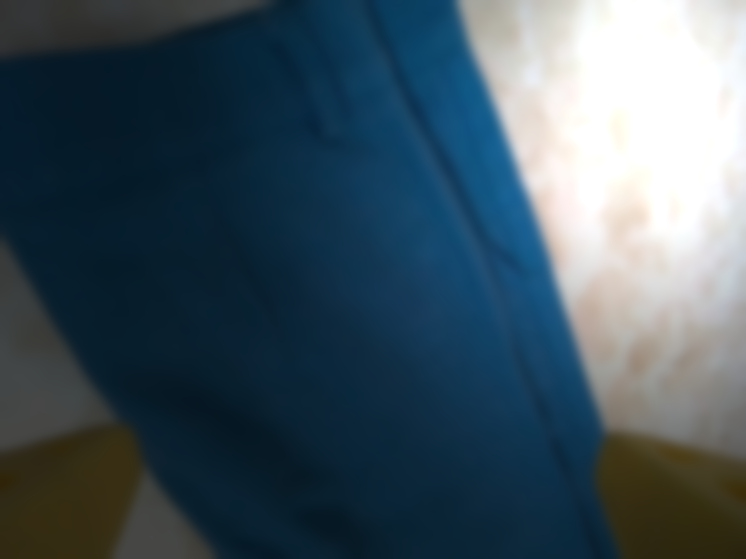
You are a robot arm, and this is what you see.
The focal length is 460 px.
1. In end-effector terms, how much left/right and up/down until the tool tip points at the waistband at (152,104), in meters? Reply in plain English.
You'd go 0.083 meters to the left and 0.057 meters up.
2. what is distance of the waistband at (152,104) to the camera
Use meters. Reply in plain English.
Roughly 0.173 meters.
